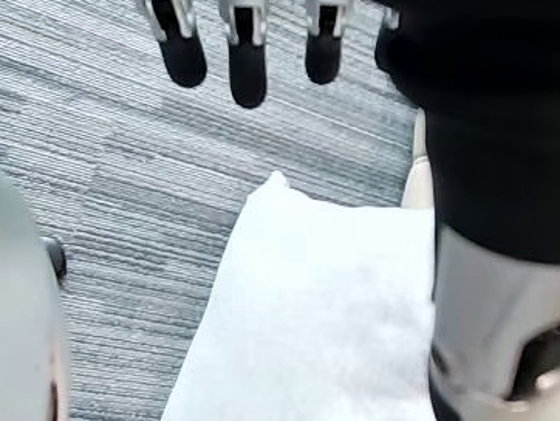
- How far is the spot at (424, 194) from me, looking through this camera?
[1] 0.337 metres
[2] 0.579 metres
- 2
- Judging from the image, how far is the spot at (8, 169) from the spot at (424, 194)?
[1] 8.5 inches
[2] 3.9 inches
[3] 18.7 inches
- 3
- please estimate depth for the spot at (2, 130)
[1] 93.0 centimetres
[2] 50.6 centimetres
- 2
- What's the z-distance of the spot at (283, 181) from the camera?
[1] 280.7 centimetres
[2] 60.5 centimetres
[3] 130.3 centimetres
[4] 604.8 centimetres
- 2
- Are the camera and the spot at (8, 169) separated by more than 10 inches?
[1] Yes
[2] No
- 1
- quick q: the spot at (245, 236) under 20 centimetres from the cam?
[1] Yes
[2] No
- 2
